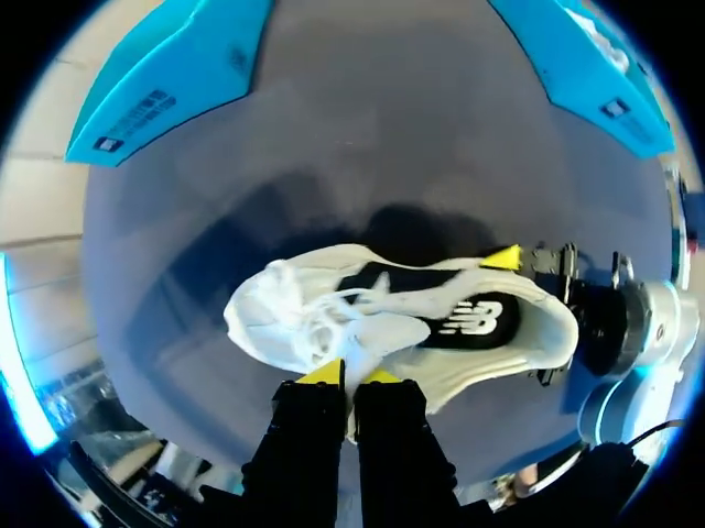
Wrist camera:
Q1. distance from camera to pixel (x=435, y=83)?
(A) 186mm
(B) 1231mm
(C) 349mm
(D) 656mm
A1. A

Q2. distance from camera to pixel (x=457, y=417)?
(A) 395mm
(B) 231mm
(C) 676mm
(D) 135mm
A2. B

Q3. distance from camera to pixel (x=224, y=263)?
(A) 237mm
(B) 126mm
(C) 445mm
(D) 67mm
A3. A

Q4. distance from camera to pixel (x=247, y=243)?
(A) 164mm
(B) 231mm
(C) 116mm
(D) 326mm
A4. B

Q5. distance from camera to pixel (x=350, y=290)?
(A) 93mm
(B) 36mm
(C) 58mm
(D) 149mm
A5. D

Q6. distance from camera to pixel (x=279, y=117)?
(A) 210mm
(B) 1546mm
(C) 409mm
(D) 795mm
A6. A

